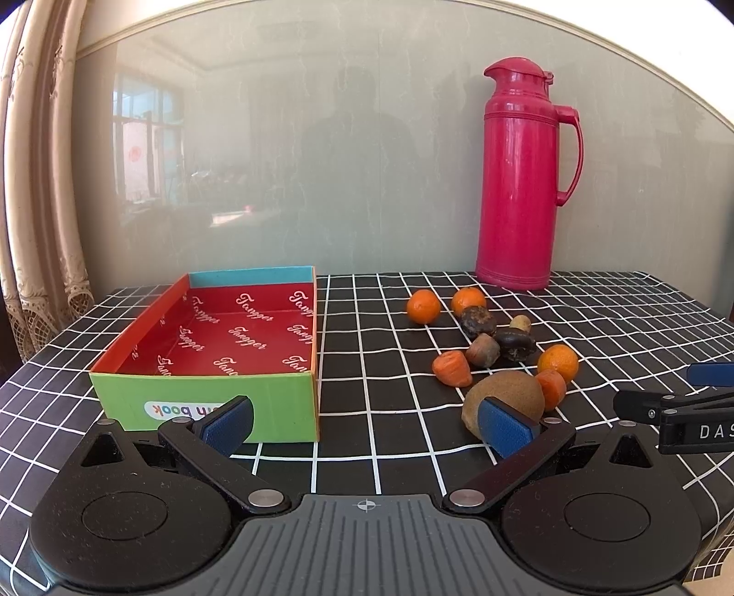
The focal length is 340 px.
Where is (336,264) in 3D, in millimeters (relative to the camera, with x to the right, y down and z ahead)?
(-52, -92, 598)

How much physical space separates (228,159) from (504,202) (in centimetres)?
46.1

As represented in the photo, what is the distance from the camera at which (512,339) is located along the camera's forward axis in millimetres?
300

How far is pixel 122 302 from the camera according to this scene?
1.505 ft

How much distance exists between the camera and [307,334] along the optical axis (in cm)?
36.6

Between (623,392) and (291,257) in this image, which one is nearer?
(623,392)

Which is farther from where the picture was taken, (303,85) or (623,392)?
(303,85)

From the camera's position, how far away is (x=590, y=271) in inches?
24.99

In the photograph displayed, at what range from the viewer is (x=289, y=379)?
195 millimetres

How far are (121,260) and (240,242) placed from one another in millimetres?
268

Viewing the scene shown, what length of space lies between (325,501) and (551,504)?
45 millimetres

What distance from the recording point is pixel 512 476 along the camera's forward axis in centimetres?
6.6

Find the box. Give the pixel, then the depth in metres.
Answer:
[206,366], 0.300 metres

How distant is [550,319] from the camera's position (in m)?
0.404

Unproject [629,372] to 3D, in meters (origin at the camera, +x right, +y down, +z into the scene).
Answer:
(0.276, 0.059, 0.279)

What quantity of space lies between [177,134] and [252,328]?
411mm

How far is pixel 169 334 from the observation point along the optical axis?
327 millimetres

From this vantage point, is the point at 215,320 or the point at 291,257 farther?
the point at 291,257
